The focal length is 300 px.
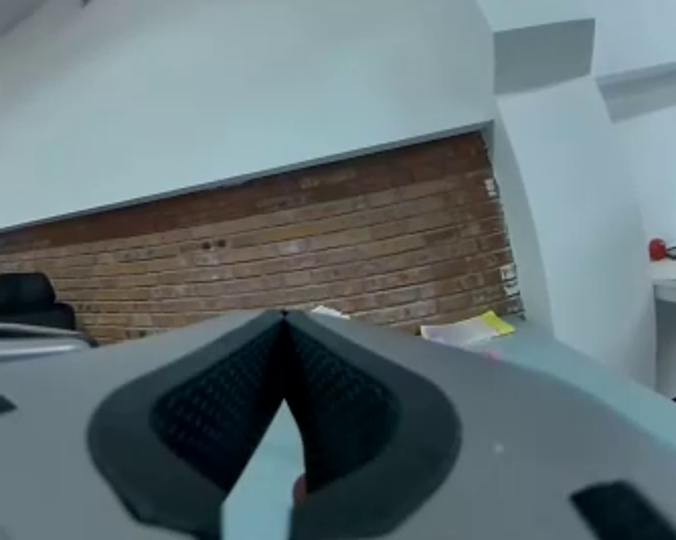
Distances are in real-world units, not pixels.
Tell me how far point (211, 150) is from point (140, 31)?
2.742 feet

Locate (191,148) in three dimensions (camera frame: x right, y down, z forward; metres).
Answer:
(-0.559, -0.438, 1.008)

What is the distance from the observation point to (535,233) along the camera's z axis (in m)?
0.892

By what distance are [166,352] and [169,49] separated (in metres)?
1.488

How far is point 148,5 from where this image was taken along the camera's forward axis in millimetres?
951

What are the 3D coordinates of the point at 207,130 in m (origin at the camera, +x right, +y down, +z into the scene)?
(-0.492, -0.507, 0.994)

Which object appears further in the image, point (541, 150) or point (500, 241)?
point (500, 241)

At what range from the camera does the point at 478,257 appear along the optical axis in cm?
109.2

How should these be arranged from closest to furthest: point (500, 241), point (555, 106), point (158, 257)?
point (555, 106) < point (500, 241) < point (158, 257)

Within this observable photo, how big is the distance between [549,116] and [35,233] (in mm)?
2516

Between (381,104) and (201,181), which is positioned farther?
(201,181)

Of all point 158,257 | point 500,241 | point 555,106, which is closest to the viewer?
point 555,106

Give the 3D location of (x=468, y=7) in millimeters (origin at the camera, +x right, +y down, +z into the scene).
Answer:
(456, -774, 702)

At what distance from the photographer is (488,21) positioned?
66.3 centimetres

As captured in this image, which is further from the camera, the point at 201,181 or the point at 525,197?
the point at 201,181

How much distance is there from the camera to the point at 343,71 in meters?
0.922

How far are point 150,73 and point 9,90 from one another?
140.9 cm

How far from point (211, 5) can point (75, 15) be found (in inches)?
43.15

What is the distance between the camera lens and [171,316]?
4.038 feet

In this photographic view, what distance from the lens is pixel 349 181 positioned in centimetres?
110.2

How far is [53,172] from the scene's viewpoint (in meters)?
1.095

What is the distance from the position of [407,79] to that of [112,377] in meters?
1.115

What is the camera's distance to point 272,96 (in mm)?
956
